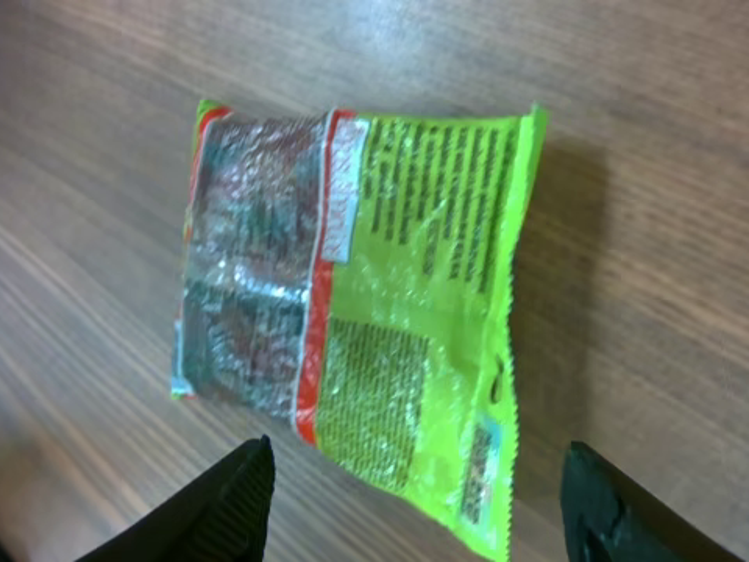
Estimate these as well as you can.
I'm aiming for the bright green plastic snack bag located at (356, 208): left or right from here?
Left
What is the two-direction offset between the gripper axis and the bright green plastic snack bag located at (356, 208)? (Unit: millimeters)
Left: 21 mm, up: 22 mm
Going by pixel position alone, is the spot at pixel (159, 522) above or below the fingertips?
Below
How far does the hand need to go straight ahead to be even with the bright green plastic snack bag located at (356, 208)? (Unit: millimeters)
About 95 mm
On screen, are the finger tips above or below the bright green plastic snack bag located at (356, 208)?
Below
